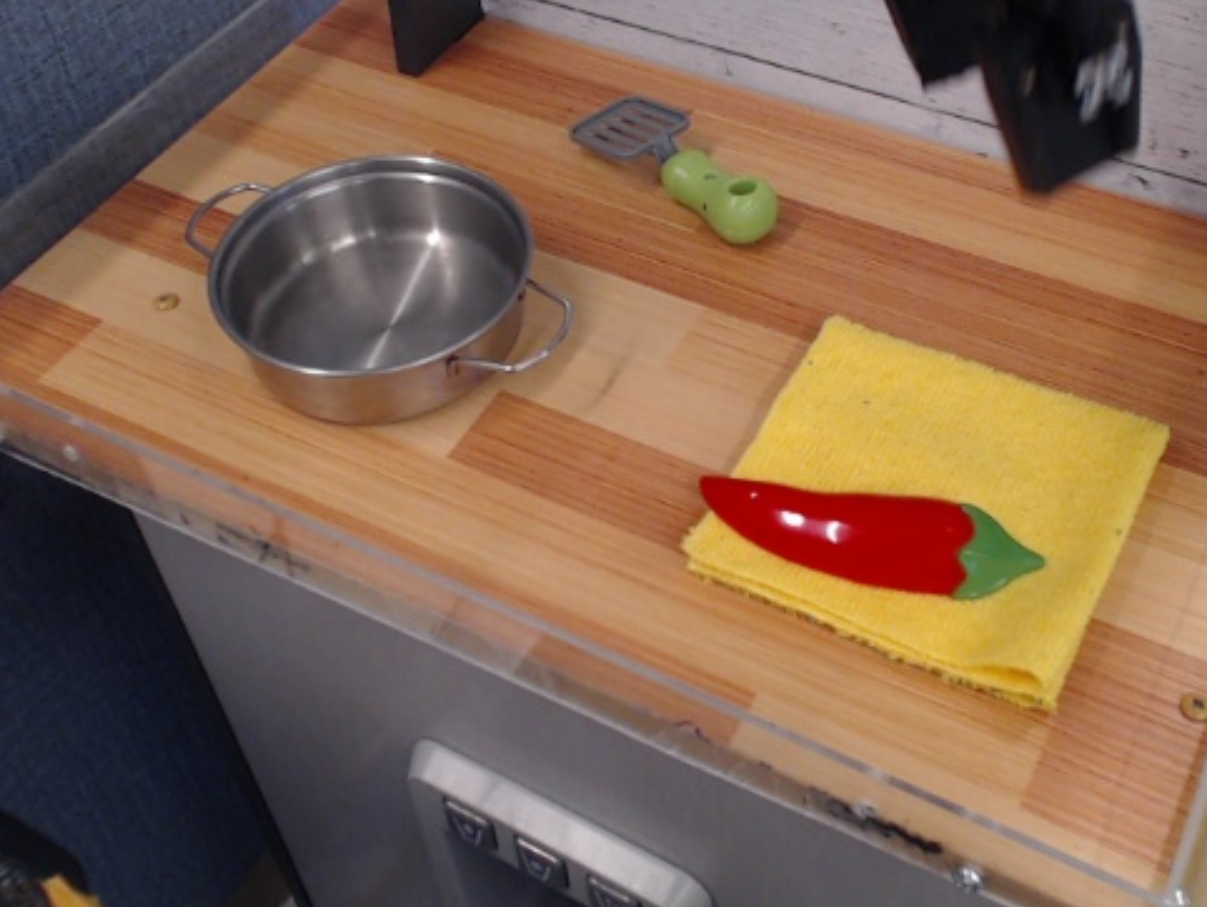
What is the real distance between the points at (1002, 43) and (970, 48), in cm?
7.8
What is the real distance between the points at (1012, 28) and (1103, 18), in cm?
1.7
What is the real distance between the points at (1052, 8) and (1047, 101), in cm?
2.1
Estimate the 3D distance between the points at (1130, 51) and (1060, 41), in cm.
1.8
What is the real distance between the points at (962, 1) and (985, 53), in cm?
6.5
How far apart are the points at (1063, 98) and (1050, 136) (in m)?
0.018
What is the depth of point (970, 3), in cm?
35.9
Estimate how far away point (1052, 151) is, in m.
0.321
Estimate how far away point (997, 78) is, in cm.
29.8
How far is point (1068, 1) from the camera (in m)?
0.271
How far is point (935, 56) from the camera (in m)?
0.365
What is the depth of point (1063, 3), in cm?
27.2
